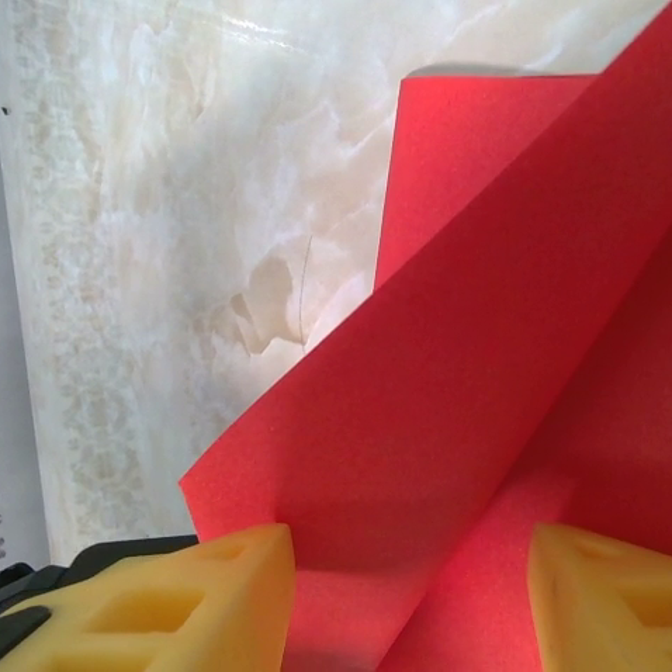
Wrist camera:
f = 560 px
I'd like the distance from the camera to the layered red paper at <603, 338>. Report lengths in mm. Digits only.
81

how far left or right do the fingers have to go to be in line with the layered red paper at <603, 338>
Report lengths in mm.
right: 28

